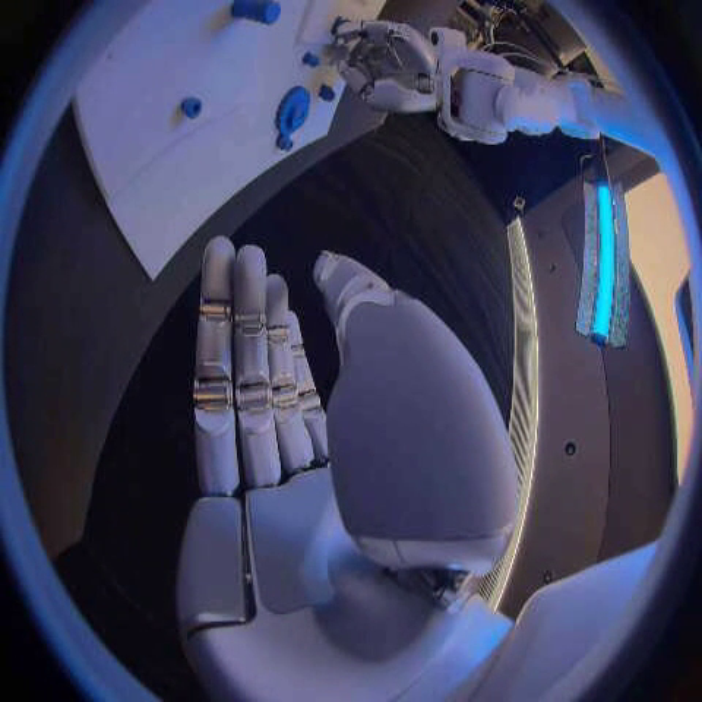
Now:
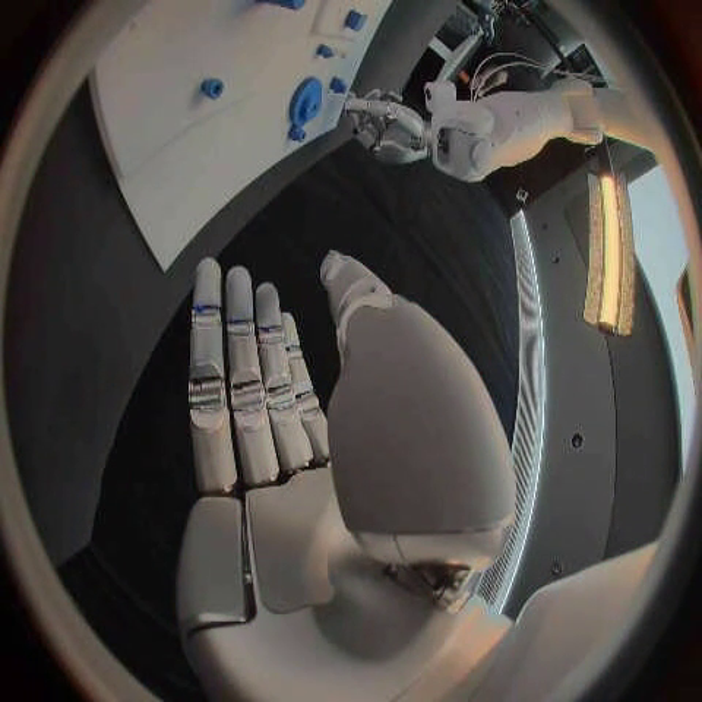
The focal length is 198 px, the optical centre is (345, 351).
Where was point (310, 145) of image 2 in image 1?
[299, 154]
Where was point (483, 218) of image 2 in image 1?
[479, 225]
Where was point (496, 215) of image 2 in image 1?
[493, 223]
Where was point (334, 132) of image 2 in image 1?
[324, 140]
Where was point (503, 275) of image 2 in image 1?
[499, 282]
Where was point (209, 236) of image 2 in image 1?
[197, 246]
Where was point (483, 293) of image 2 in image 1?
[478, 300]
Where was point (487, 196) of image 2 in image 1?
[484, 204]
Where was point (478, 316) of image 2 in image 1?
[473, 323]
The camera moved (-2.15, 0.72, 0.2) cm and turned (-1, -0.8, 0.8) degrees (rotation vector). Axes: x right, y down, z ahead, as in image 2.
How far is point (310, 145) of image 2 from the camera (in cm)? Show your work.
Match in image 1: (299, 154)
Lens distortion: too large to triangulate
Depth: about 31.6 cm
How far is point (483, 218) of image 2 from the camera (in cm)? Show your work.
Match in image 1: (479, 225)
Lens distortion: too large to triangulate
Depth: about 140.1 cm
